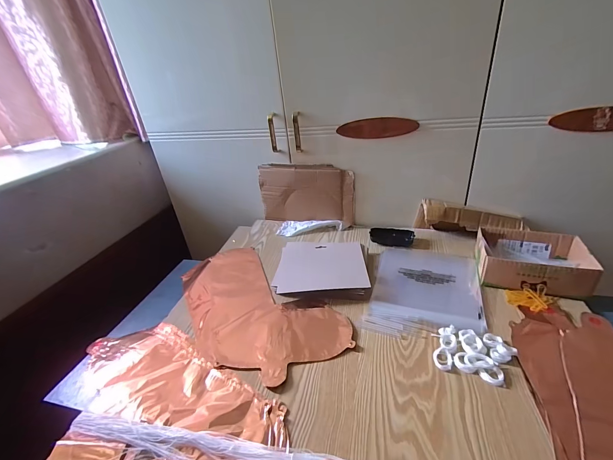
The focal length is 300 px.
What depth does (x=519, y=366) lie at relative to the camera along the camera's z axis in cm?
45.9

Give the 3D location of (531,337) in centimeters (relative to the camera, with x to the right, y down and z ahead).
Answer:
(37.6, 17.9, 49.4)

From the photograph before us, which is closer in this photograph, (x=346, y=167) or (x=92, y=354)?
(x=92, y=354)

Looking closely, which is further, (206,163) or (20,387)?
(206,163)

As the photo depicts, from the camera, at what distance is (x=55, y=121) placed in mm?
1143

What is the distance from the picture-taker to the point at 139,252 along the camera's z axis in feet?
3.629

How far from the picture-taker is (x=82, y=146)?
1.155 meters

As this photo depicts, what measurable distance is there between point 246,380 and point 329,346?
148mm

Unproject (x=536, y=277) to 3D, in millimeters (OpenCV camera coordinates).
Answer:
(442, 91, 568)

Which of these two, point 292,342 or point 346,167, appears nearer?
point 292,342

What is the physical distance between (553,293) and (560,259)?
0.404 ft

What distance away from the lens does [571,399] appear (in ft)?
1.346

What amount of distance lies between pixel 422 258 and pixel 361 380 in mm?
371

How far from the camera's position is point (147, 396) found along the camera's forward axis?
1.565 feet

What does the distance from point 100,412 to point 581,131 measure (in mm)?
1057

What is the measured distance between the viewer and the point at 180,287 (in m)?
0.763

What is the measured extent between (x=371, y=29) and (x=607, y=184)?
66.3cm

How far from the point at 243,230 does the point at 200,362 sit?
1.491 feet

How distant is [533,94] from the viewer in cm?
63.3

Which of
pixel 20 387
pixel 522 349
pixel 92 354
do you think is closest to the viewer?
pixel 522 349

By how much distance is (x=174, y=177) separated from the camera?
1.086m

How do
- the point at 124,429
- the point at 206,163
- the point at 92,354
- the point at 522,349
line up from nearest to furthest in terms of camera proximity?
the point at 124,429 < the point at 522,349 < the point at 92,354 < the point at 206,163

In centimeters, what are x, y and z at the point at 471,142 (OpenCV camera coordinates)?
(39.7, -21.1, 70.7)
